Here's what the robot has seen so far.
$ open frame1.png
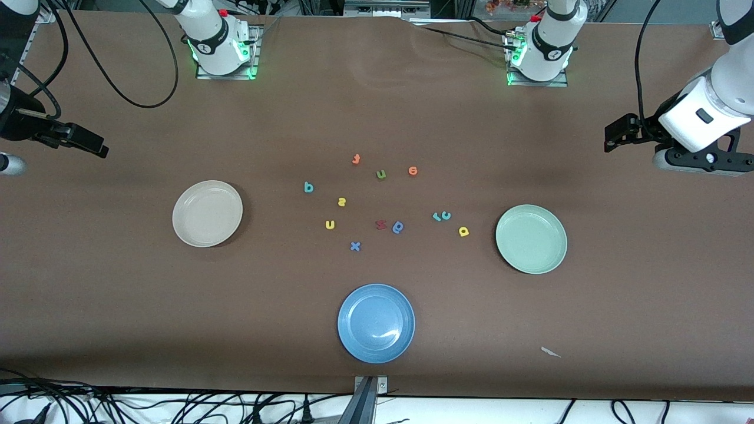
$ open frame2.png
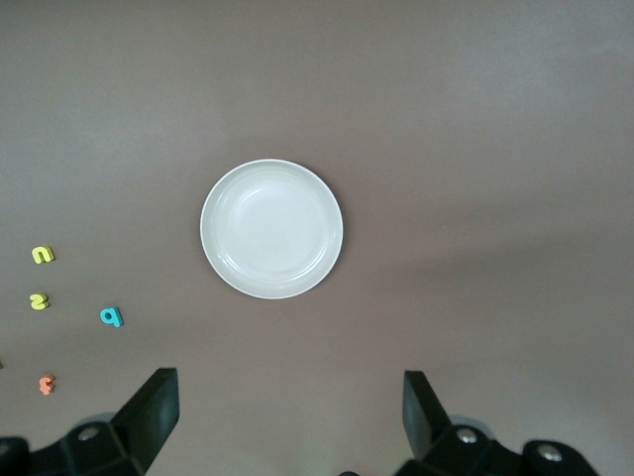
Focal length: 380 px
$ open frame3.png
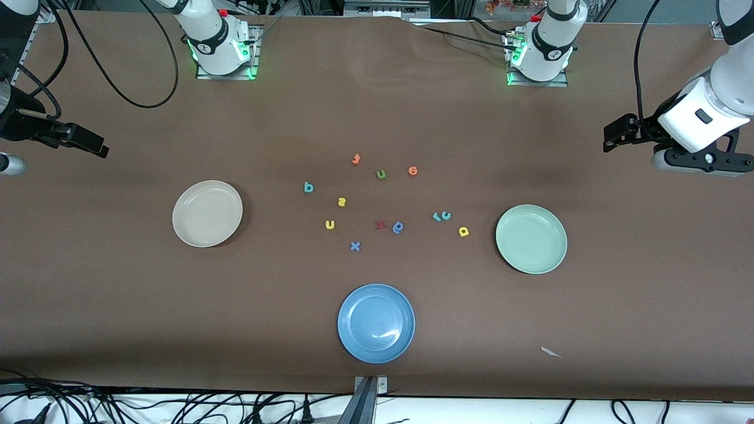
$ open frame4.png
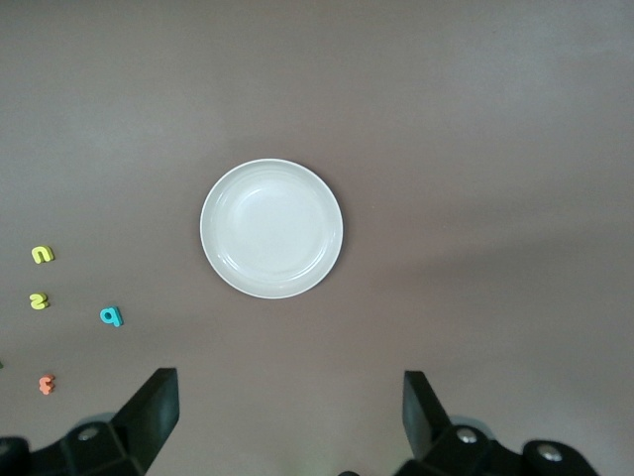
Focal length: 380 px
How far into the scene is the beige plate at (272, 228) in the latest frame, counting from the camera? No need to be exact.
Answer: Depth: 22 inches.
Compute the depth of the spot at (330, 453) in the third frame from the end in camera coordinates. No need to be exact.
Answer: Close to 25 inches.
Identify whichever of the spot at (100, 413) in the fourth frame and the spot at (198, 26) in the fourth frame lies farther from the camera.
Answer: The spot at (100, 413) in the fourth frame is the more distant one.
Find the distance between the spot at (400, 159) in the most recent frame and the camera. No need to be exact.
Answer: Its depth is about 21 inches.
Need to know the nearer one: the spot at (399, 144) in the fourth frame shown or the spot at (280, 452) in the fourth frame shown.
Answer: The spot at (399, 144) in the fourth frame shown, by the look of it.
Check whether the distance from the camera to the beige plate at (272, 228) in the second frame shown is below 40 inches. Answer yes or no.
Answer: Yes.
